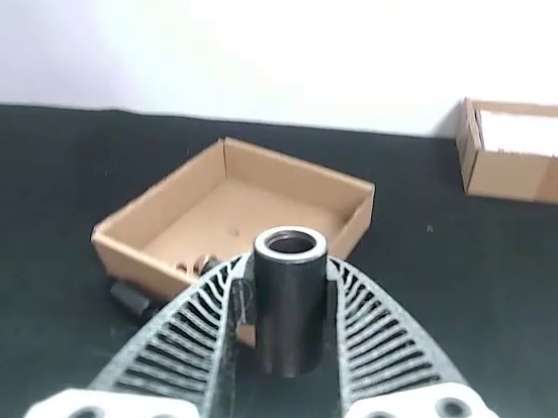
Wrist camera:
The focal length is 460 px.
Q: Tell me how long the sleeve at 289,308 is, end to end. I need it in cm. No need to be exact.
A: 4 cm
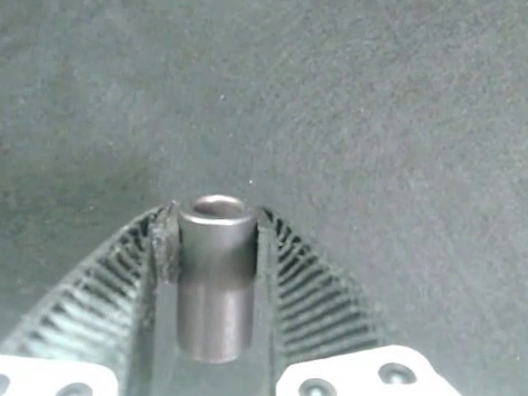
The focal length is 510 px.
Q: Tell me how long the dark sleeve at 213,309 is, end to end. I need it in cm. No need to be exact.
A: 4 cm
